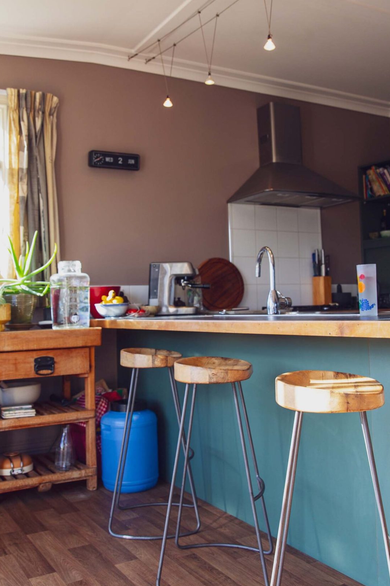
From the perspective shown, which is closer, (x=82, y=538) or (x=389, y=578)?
(x=389, y=578)

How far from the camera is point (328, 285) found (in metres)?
4.89

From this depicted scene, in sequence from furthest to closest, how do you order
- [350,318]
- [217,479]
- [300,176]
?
[300,176], [217,479], [350,318]

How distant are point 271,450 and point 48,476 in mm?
1265

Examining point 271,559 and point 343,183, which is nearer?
point 271,559

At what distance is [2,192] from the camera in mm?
3726

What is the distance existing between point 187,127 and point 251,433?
2.58m

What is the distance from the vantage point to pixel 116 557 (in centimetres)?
229

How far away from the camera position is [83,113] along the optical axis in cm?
394

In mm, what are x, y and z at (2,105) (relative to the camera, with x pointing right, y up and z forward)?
(-1201, 1169, 3704)

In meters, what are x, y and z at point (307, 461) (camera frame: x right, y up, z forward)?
(0.40, -0.60, 2.16)

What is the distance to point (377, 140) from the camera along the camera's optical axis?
5300mm

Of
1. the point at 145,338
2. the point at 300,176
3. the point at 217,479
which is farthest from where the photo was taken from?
the point at 300,176

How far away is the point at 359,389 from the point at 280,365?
95cm

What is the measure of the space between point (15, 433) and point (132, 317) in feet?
3.84

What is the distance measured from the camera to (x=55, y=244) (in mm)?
3718

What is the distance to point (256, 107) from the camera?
467 cm

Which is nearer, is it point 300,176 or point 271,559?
point 271,559

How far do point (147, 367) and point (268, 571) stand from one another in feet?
2.88

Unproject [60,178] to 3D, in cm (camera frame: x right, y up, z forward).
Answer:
(-87, 74, 384)

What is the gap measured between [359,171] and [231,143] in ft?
4.26

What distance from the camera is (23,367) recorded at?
9.95ft

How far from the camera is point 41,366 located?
306 cm
